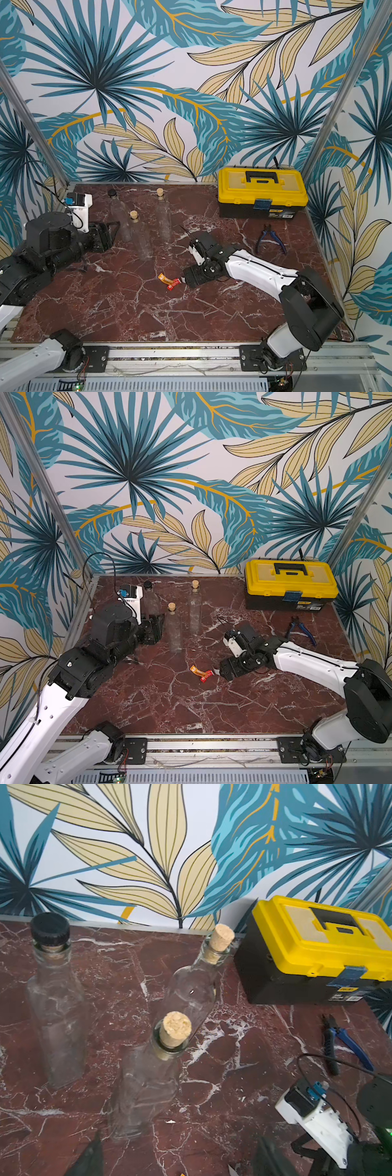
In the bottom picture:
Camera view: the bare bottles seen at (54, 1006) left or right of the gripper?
left

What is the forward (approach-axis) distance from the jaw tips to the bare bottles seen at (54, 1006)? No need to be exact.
roughly 6 in

